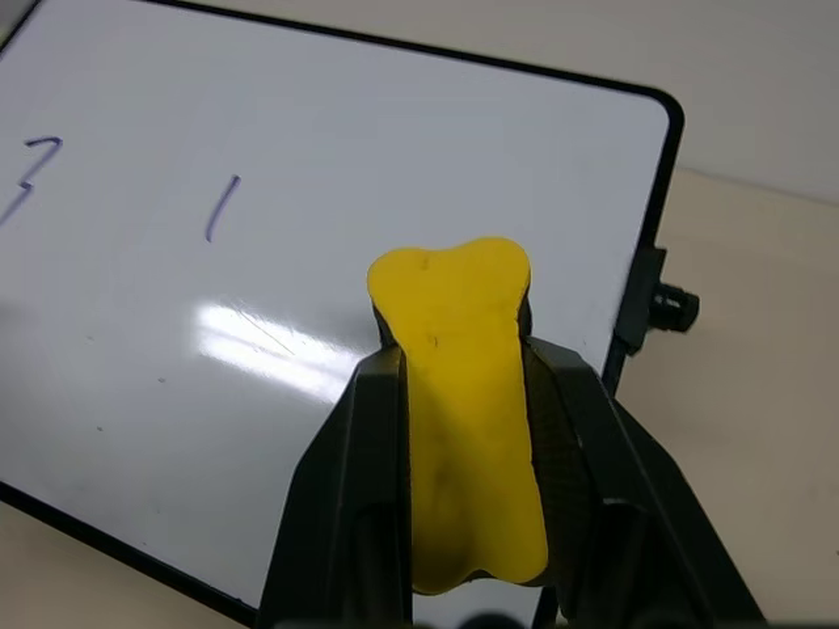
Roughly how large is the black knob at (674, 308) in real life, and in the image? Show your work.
Physical size ≈ 1.3 cm
Opposite edges: (669, 331), (679, 289)
Size in pixels = √((679 - 669)² + (331 - 289)²) = 43 px
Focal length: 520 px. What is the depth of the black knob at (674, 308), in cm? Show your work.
Distance = focal length · physical size / size in pixels = 520 · 1.3 / 43 = 15.7 cm
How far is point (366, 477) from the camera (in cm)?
6.4
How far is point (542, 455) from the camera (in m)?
0.08
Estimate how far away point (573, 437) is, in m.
0.07
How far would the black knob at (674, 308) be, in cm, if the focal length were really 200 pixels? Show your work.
Distance = focal length · physical size / size in pixels = 200 · 1.3 / 43 = 6.0 cm
